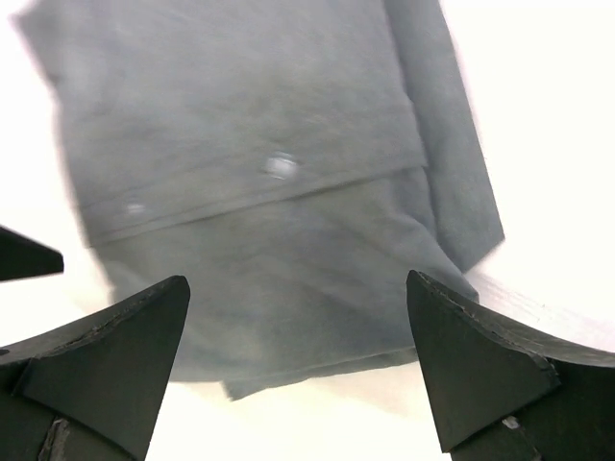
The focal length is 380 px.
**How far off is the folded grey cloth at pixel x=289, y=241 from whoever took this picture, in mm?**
210

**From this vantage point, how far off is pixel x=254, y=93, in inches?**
8.3

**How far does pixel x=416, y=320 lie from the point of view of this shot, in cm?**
13.7

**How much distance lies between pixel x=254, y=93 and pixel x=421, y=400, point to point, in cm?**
19.7

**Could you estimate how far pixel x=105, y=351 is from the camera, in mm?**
89

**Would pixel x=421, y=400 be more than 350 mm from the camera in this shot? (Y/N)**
N

